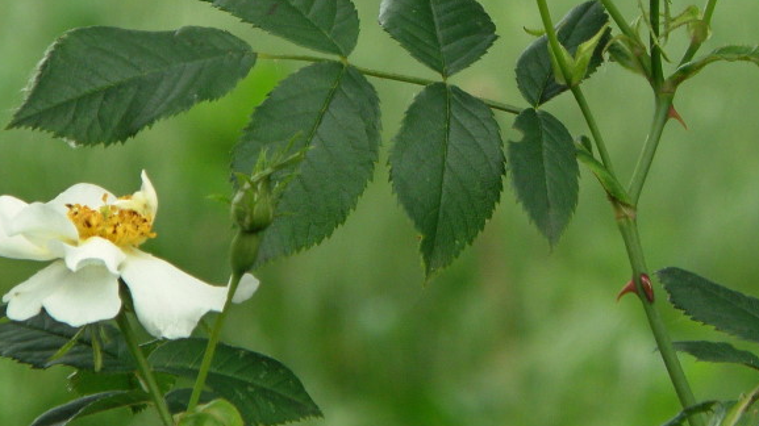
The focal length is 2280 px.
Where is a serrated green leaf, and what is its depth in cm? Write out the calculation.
Location: (128, 80)
Endpoints: (15, 112), (251, 51)
Apparent span = sqrt((251 - 15)^2 + (112 - 51)^2) = 244 px
Physical span: about 3.5 cm
Depth = focal length * physical span / apparent span = 2280 * 3.5 / 244 = 32.7 cm
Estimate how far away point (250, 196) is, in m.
0.298
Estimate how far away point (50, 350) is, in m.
0.326
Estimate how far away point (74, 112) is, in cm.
32.2
